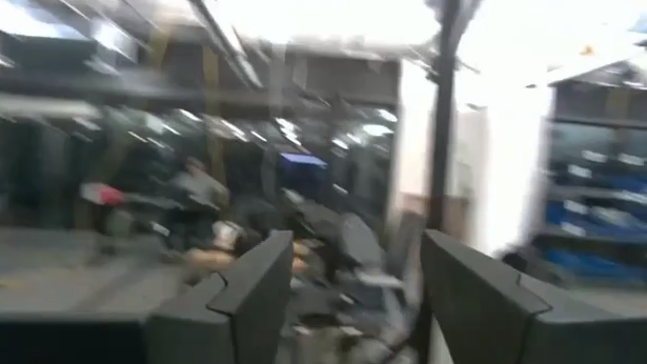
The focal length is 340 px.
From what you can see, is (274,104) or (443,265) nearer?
(443,265)

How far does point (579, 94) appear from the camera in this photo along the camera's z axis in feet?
14.666

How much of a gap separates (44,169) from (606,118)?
7467 mm

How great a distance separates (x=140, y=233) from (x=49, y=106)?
6.573ft

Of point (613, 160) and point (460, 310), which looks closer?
point (460, 310)

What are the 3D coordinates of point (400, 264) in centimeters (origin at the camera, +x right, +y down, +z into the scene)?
(49.6, 53.3, 217.8)

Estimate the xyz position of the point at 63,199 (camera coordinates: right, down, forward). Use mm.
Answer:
(-3437, 231, 4529)

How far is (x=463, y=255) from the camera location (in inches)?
3.28

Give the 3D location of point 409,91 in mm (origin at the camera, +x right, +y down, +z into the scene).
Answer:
(1162, -1222, 4559)

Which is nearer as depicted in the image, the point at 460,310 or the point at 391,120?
the point at 460,310

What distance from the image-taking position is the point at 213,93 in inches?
179.98

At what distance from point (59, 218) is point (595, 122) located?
286.43 inches

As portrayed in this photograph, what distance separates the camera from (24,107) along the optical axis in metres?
4.426

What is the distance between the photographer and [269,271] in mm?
76

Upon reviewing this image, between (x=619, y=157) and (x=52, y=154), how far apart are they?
752.4 centimetres

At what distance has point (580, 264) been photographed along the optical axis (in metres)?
4.477

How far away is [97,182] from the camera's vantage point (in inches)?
179.07

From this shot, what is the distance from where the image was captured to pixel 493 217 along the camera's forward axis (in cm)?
436.9

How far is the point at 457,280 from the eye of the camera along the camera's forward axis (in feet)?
0.268

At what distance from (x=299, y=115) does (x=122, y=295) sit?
2.887 m

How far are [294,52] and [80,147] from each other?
310.6 centimetres
